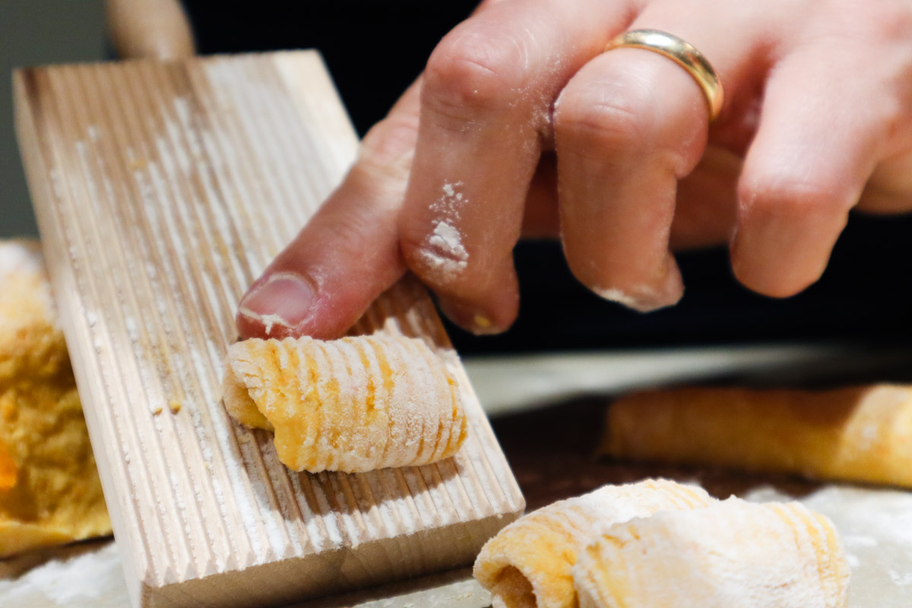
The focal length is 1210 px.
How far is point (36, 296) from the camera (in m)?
0.211
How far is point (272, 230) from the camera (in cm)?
22.2
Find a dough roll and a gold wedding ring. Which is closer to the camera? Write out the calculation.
Dough roll: at (346, 400), depth: about 18.2 cm
Gold wedding ring: at (679, 58), depth: about 20.8 cm
Depths: 18.2 < 20.8
Closer to the camera: dough roll
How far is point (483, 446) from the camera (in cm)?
20.3
